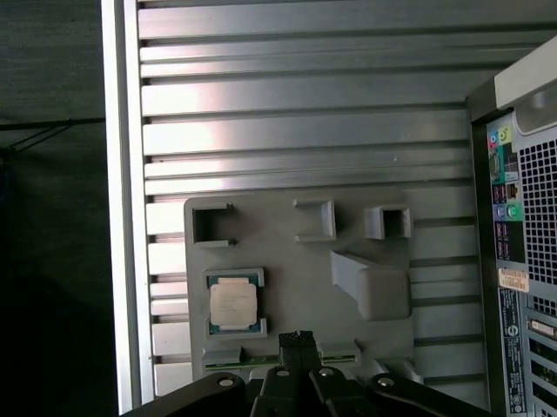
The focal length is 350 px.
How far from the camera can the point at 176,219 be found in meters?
0.345

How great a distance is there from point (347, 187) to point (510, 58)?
21.8 cm

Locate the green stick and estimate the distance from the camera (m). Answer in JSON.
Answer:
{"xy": [335, 356], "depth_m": 0.314}

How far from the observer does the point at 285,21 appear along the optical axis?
1.155ft

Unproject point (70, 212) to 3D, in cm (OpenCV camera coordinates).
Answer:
(-70.4, 0.1, 117.2)

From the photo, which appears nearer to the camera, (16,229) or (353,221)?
(353,221)

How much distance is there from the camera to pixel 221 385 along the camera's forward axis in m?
0.102

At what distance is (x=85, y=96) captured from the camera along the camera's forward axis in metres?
1.193

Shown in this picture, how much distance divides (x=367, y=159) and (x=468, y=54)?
0.154 meters

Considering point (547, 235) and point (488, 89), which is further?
point (488, 89)

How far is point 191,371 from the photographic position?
1.107 feet

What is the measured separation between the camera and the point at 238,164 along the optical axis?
1.137 feet

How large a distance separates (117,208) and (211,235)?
0.327ft

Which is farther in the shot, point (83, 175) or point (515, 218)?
point (83, 175)

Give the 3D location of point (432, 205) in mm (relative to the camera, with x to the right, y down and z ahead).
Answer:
(157, -7, 349)

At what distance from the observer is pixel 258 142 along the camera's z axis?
1.139 feet

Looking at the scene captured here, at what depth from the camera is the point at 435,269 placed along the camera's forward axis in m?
0.347

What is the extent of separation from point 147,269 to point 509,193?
348 millimetres
